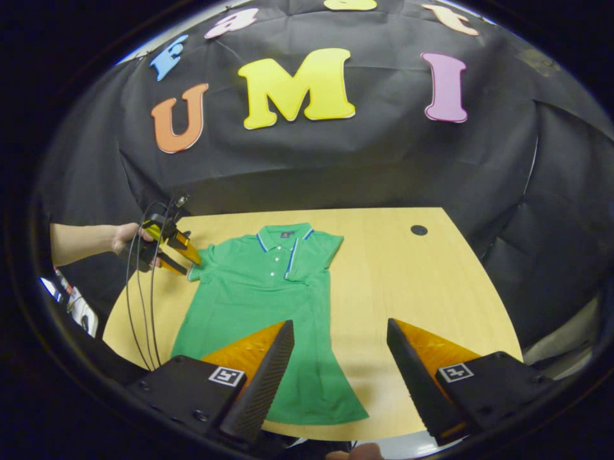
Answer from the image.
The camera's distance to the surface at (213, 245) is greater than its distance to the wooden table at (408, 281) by 0.230 m.
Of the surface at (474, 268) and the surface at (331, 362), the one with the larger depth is the surface at (474, 268).
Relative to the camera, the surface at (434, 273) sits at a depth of 0.404 m.
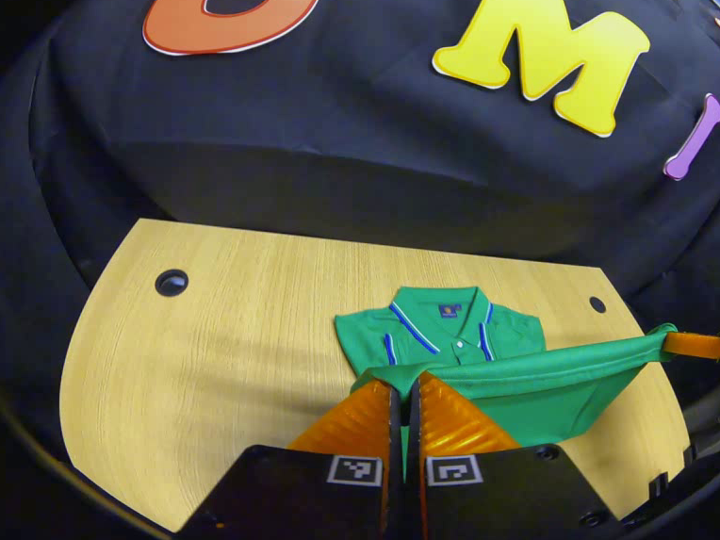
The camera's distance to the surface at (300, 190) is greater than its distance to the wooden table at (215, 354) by 0.113 m.
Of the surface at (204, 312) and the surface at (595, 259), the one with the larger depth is the surface at (595, 259).
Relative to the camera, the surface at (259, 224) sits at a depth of 0.506 m.
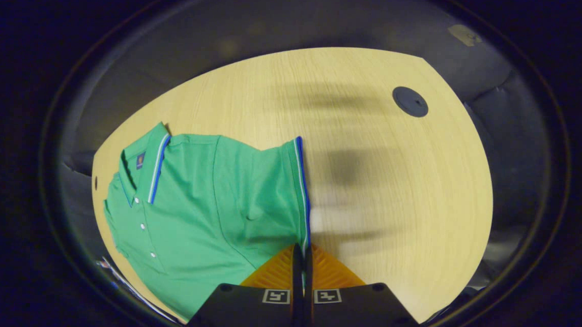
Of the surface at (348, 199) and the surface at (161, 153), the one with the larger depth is the surface at (161, 153).
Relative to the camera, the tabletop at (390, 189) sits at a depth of 0.131 m.
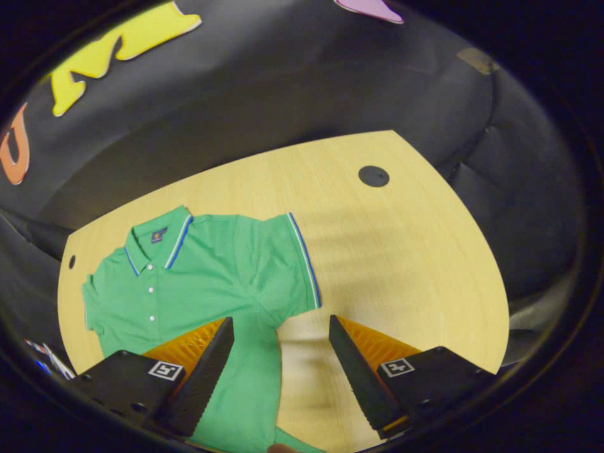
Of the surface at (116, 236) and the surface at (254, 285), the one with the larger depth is the surface at (116, 236).
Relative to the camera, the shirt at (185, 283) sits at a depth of 0.244 m.
